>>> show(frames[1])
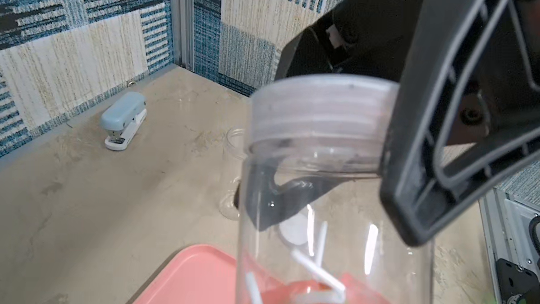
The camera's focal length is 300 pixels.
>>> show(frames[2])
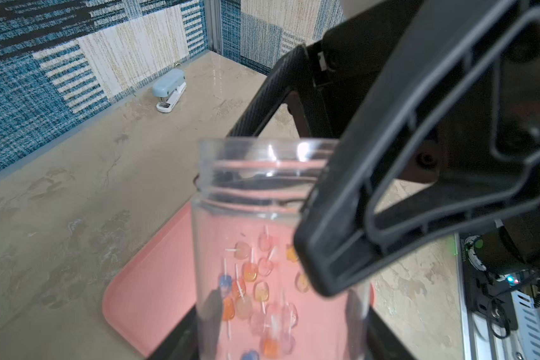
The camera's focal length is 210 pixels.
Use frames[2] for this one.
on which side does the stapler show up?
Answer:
left
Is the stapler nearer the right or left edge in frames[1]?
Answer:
left
